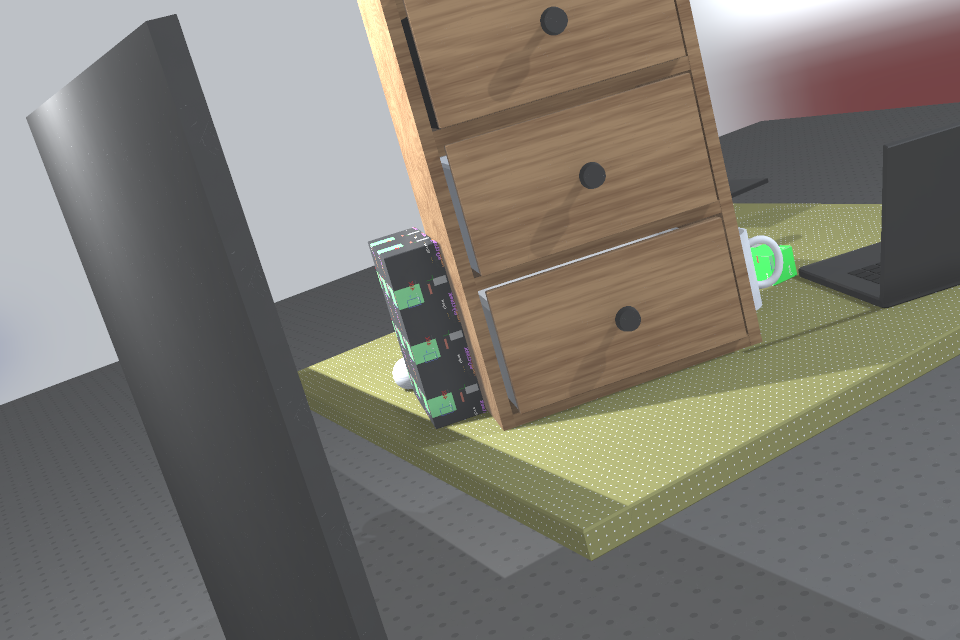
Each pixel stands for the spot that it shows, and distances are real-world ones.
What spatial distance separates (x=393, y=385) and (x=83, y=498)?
239.3cm

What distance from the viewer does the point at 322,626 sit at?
87.6 centimetres

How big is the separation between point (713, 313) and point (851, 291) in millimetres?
207

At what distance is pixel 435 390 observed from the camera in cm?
118.5

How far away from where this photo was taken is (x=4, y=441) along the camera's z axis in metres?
4.449

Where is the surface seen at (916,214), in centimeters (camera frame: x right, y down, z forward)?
(46.7, -11.3, 111.0)

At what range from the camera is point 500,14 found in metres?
1.031

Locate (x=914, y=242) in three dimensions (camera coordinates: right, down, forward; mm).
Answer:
(473, -84, 1130)

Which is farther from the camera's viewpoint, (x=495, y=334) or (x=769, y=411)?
(x=495, y=334)

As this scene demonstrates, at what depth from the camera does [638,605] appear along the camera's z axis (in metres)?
1.929

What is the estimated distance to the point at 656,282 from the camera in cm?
112.3

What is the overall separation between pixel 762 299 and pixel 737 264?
0.191 metres

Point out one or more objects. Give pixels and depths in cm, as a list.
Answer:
- box [427, 326]: 116.8 cm

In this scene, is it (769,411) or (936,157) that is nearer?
(769,411)

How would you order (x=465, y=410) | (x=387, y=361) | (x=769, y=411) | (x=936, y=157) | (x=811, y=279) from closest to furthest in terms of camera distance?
(x=769, y=411)
(x=936, y=157)
(x=465, y=410)
(x=811, y=279)
(x=387, y=361)

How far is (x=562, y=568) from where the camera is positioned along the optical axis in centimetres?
213.5

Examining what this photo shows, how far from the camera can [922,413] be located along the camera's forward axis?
2357 millimetres

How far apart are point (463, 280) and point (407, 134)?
0.176m
